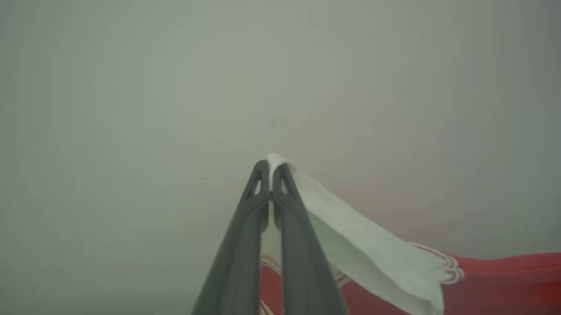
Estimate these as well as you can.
What's the camera depth reading for the spot at (104, 260)?
=> ~14.7 inches
Find the distance between the spot at (247, 46) and the camera.
=> ~11.0 inches
how far is the spot at (88, 190) from the spot at (214, 22) in real life
=> ~12.7 inches
